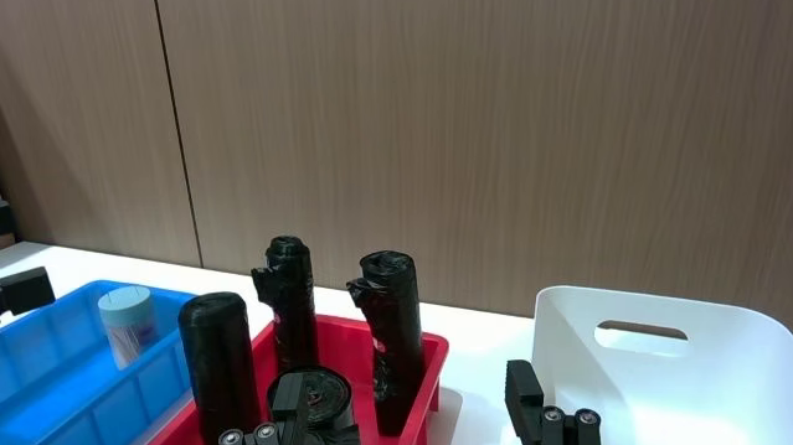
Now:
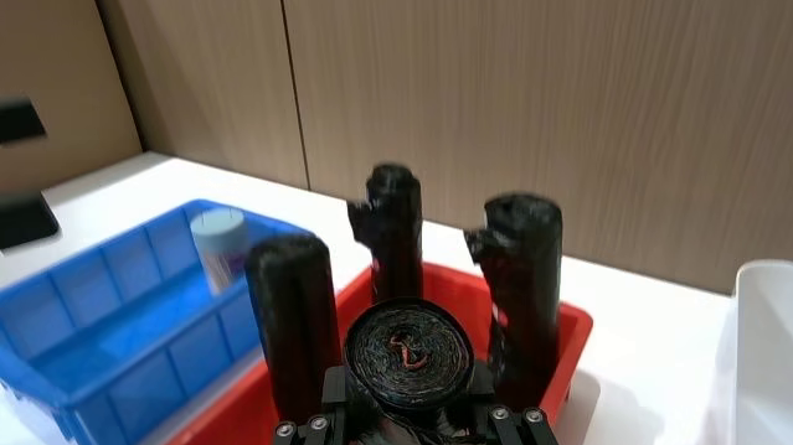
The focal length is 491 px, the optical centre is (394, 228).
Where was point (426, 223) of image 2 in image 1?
[315, 284]
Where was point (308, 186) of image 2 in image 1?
[201, 264]
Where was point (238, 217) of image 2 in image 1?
[145, 292]
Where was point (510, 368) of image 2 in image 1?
[391, 386]
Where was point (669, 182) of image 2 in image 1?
[498, 237]
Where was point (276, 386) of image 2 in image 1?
[203, 423]
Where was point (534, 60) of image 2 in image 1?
[390, 150]
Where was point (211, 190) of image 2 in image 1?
[103, 273]
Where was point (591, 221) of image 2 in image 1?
[447, 272]
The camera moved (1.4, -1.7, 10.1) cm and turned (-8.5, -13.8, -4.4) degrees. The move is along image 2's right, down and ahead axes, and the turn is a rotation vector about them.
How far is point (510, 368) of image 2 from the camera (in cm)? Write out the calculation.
Match in image 1: (391, 386)
Lens distortion: small
With the camera's turn undone = (391, 386) rotated by (8.5, 13.8, 4.4) degrees = (500, 315)
Parallax in y = 315 - 368 = -53 px
Pixels from centre = 315 - 228 = 87 px
Depth = (focal length * move down - pixels from centre * move ahead) / parallax = (491 * (-1.7) - 87 * 10.1) / (-53) = (-834.7 - 878.7) / (-53) = -1713.4 / (-53) = 32.3 cm
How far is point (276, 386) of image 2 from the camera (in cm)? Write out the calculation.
Match in image 1: (203, 423)
Lens distortion: small
With the camera's turn undone = (203, 423) rotated by (8.5, 13.8, 4.4) degrees = (325, 324)
Parallax in y = 324 - 386 = -62 px
Pixels from centre = 324 - 228 = 96 px
Depth = (focal length * move down - pixels from centre * move ahead) / parallax = (491 * (-1.7) - 96 * 10.1) / (-62) = (-834.7 - 969.6) / (-62) = -1804.3 / (-62) = 29.1 cm
